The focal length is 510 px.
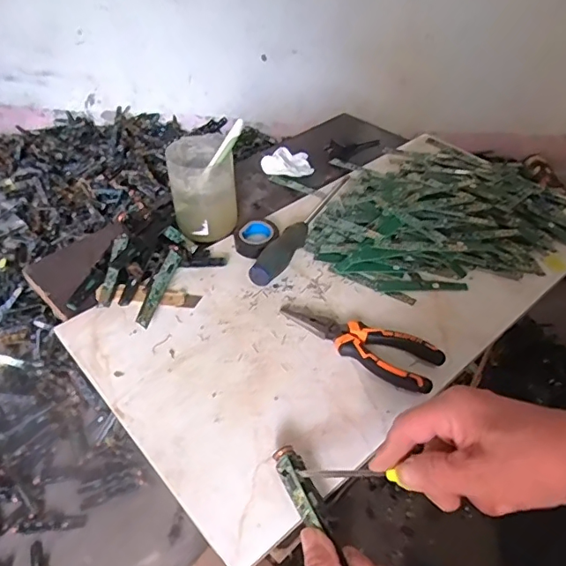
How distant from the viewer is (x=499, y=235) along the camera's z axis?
0.573m

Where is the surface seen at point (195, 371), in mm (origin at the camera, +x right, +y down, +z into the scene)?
(-80, 81, 466)

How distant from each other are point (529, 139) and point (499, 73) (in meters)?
0.180

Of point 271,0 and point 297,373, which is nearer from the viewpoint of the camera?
point 297,373

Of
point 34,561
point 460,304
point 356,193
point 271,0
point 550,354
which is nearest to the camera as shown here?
point 460,304

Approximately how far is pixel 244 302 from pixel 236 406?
0.406 feet

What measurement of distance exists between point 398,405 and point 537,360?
575 millimetres

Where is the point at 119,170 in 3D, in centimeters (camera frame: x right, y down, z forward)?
(-42.3, -29.0, 132.3)

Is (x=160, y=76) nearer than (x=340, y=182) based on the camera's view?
No

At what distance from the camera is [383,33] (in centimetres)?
120.2

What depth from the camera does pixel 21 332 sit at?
1.018 m

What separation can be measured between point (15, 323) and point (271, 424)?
79.6 centimetres

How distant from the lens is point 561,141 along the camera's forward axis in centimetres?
121.5

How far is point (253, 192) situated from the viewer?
68.3 cm

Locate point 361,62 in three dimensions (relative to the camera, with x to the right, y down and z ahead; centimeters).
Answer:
(19.7, -55.1, 127.8)

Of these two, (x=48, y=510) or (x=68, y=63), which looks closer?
(x=48, y=510)

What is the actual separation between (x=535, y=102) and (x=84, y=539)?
4.174 ft

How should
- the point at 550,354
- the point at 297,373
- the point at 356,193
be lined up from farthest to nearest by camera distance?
1. the point at 550,354
2. the point at 356,193
3. the point at 297,373

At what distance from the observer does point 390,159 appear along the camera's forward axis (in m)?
0.712

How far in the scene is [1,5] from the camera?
4.133 ft

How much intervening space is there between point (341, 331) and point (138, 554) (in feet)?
1.690

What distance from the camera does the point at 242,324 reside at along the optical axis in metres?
0.509

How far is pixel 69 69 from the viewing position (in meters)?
1.366
